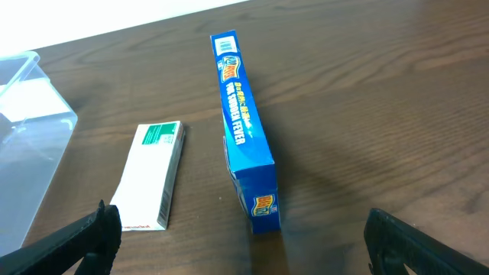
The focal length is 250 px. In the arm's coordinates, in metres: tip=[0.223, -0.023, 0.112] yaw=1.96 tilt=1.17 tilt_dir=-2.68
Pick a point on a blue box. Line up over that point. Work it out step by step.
Blue box: at (247, 150)
Where the gripper would land: below the picture
Offset right in the picture ≈ -0.002 m
Offset up in the picture ≈ 0.056 m
Picture right, in the arm's axes = (cos(yaw), sin(yaw)) = (cos(1.96), sin(1.96)) = (-0.379, 0.925)
Picture up, in the arm's axes = (-sin(yaw), cos(yaw)) = (-0.925, -0.379)
Move = offset right * picture right + offset up * picture up = -0.002 * (-0.379, 0.925) + 0.056 * (-0.925, -0.379) = (-0.051, -0.023) m
Goal = tip + move = (0.223, -0.023) + (-0.051, -0.023) = (0.172, -0.046) m
Length of the move = sqrt((-0.051)^2 + (-0.023)^2) = 0.056 m
Already lined up (within 0.02 m)? 0.056 >= 0.02, so no
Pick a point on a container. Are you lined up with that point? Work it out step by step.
Container: at (38, 118)
Where the gripper would land: below the picture
Offset right in the picture ≈ -0.255 m
Offset up in the picture ≈ 0.169 m
Picture right, in the arm's axes = (cos(yaw), sin(yaw)) = (cos(1.96), sin(1.96)) = (-0.379, 0.925)
Picture up, in the arm's axes = (-sin(yaw), cos(yaw)) = (-0.925, -0.379)
Move = offset right * picture right + offset up * picture up = -0.255 * (-0.379, 0.925) + 0.169 * (-0.925, -0.379) = (-0.060, -0.300) m
Goal = tip + move = (0.223, -0.023) + (-0.060, -0.300) = (0.163, -0.323) m
Length of the move = sqrt((-0.060)^2 + (-0.300)^2) = 0.306 m
Lined up (within 0.02 m)? 0.306 >= 0.02, so no
